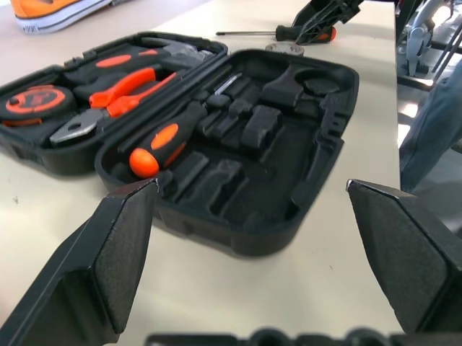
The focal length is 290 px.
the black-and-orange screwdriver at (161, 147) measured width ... 24 millimeters
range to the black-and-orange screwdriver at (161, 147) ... 196 millimeters
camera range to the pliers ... 240 millimeters
